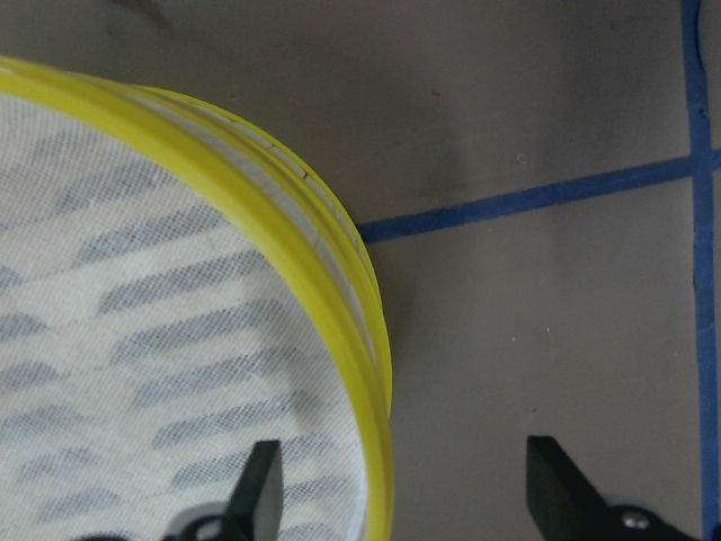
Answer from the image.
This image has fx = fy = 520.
pixel (416,185) depth estimate	24.0 cm.
pixel (252,283) depth estimate	15.5 cm.
pixel (264,112) depth estimate	23.0 cm.
pixel (69,308) depth estimate	15.7 cm.
